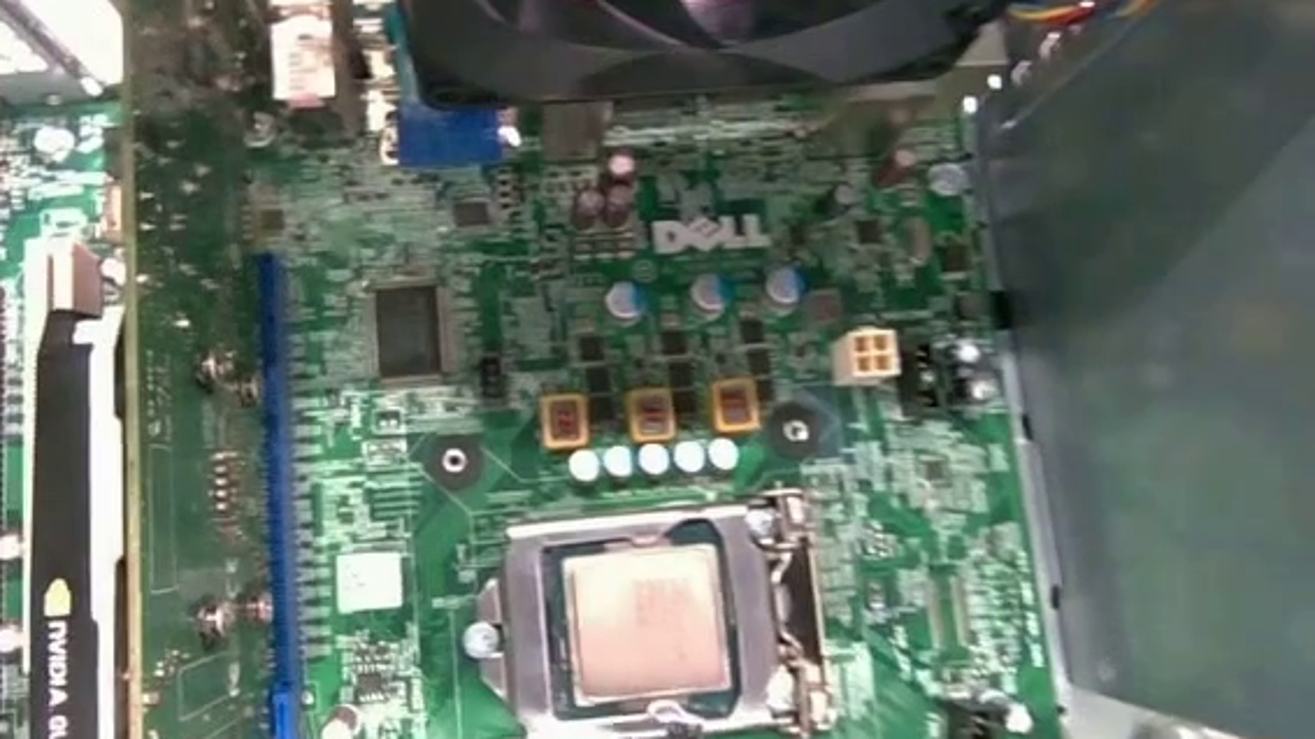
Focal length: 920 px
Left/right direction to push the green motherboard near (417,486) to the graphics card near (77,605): left.
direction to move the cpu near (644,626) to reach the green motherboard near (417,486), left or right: left
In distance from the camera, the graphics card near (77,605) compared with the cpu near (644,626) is closer.
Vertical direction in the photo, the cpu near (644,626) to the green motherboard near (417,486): up.
